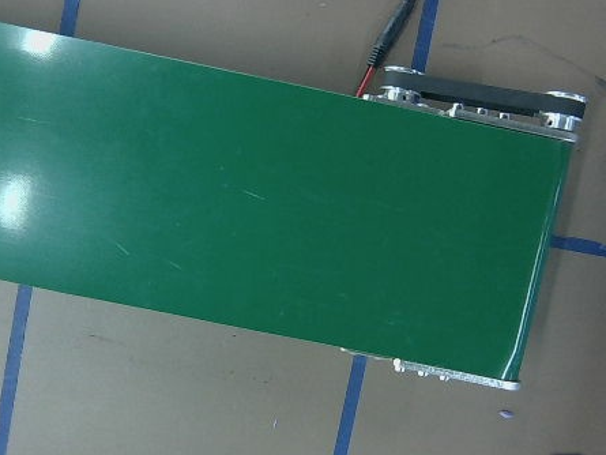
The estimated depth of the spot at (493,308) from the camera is 15.1 inches.
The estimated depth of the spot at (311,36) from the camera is 17.2 inches.
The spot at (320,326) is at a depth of 15.1 inches.
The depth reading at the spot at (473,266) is 15.0 inches.
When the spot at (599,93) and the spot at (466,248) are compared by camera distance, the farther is the spot at (599,93).
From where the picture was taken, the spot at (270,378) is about 17.9 inches away.
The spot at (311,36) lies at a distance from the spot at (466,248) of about 7.1 inches.
